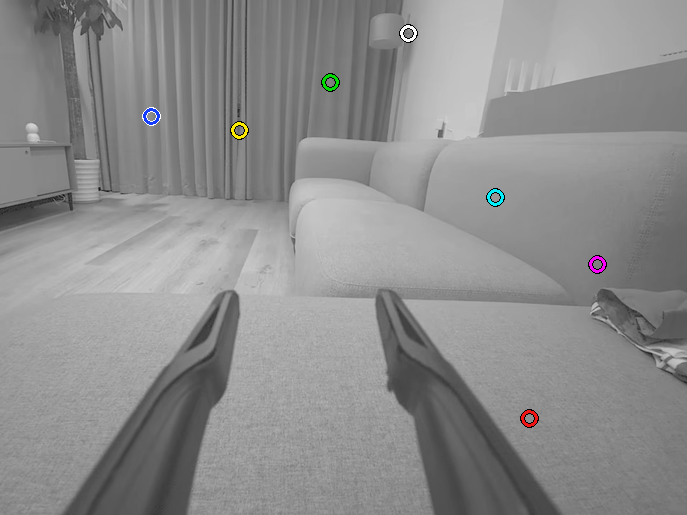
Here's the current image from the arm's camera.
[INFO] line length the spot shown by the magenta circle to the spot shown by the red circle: 0.63 m
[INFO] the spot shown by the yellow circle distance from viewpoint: 3.49 m
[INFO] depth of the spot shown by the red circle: 0.29 m
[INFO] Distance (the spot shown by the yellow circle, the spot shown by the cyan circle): 2.99 m
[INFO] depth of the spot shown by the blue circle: 3.33 m
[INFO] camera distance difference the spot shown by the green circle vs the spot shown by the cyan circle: 2.33 m
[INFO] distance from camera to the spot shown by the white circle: 3.26 m
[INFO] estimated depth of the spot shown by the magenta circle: 0.78 m
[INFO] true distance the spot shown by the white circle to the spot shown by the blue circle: 2.56 m
